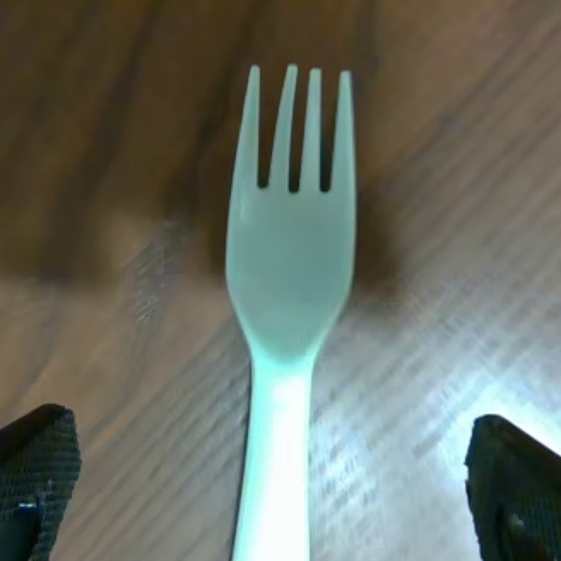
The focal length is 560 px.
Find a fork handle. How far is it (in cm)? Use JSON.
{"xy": [271, 525], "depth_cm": 13.3}
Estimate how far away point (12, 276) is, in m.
0.123
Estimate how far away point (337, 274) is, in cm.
11.7
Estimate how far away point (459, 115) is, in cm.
10.9
